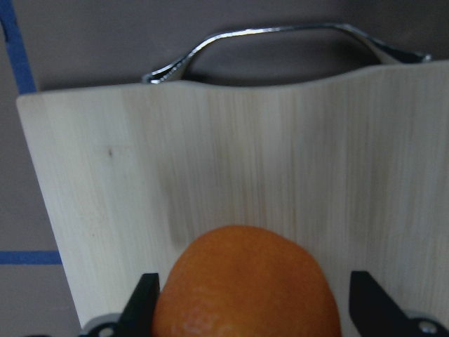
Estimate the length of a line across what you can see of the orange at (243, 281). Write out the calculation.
True span: about 7.0 cm
Endpoints: (167, 281), (326, 281)
Span in the image = 326 - 167 = 159 px
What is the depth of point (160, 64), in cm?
14.8
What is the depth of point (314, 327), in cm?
12.0
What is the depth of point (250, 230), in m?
0.15
